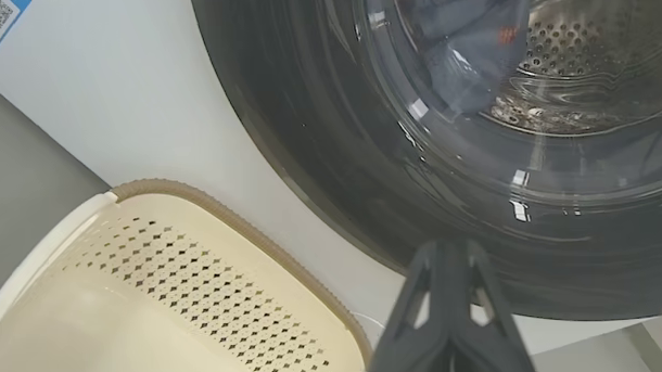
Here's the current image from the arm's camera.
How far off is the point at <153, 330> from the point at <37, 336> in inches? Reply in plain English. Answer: From the point at <37, 336> to the point at <153, 330> it is 3.7 in.
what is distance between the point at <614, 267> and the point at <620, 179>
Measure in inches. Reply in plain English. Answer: A string stretched from the point at <614, 267> to the point at <620, 179> would measure 2.6 in.
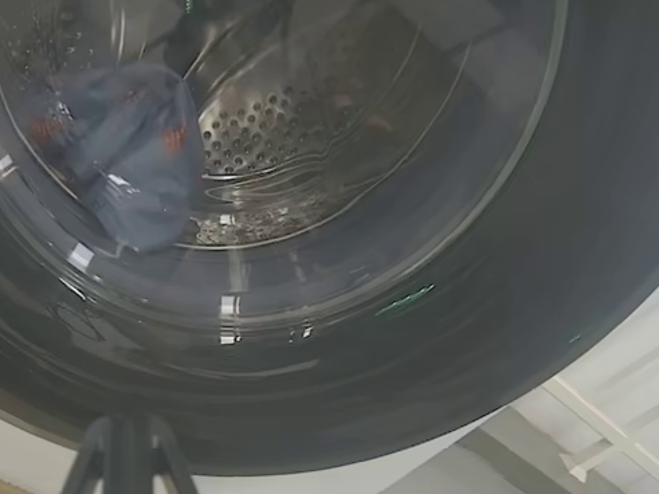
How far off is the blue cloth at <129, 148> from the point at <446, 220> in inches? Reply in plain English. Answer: From the point at <446, 220> to the blue cloth at <129, 148> it is 8.0 in.
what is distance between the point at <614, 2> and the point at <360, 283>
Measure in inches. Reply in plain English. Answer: A string stretched from the point at <614, 2> to the point at <360, 283> would measure 6.9 in.
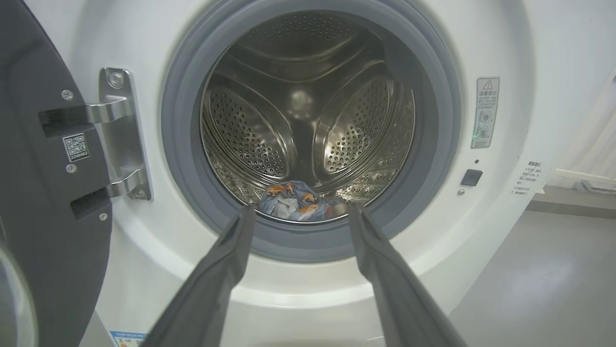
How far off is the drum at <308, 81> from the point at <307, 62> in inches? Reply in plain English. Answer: From the point at <307, 62> to the drum at <308, 81> it is 1.6 in.
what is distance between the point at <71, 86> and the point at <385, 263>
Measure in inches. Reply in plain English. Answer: A string stretched from the point at <71, 86> to the point at <385, 263> would measure 9.1 in.
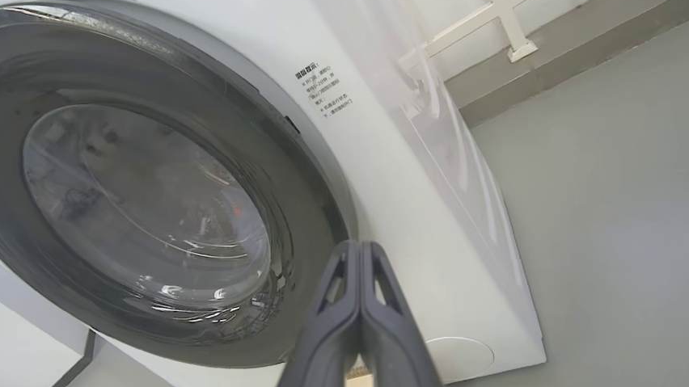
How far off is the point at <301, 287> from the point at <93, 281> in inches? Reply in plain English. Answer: From the point at <93, 281> to the point at <301, 287> it is 12.0 in.
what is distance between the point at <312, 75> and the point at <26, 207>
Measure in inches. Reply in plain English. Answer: A string stretched from the point at <312, 75> to the point at <26, 207> would measure 15.3 in.
